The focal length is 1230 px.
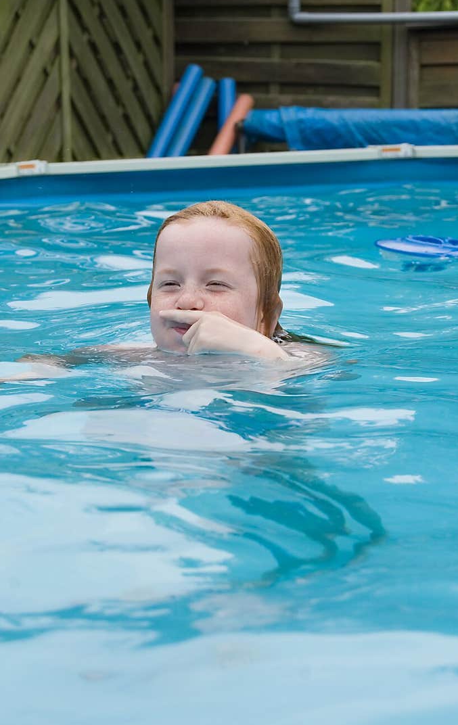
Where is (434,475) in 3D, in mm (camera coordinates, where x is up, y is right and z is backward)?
(-243, 444, -2663)

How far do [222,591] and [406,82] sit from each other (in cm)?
975

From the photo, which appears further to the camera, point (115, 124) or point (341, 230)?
point (115, 124)

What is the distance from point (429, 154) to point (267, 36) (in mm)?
3350

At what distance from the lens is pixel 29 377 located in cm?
354

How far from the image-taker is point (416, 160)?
885cm

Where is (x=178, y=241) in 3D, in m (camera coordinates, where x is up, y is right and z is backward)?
(0.32, -0.13, -3.22)

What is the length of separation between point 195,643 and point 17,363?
212cm

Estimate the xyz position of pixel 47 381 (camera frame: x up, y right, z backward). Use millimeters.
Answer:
(-53, -516, -3488)

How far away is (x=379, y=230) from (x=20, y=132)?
441cm

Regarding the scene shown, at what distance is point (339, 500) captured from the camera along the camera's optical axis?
2.47 metres

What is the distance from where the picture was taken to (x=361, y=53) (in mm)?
11273

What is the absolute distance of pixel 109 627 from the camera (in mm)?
1896

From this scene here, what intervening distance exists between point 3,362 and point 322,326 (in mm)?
1338

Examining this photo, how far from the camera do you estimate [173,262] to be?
10.6 ft

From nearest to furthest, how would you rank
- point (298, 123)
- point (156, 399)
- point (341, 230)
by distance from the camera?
point (156, 399) → point (341, 230) → point (298, 123)

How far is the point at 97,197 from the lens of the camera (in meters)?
8.19

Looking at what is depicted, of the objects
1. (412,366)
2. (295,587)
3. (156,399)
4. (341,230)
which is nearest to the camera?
(295,587)

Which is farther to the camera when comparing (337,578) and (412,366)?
(412,366)

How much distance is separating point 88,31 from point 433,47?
10.2 ft

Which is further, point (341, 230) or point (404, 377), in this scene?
point (341, 230)

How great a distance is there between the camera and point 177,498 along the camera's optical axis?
240 centimetres

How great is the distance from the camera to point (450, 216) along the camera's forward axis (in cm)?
755
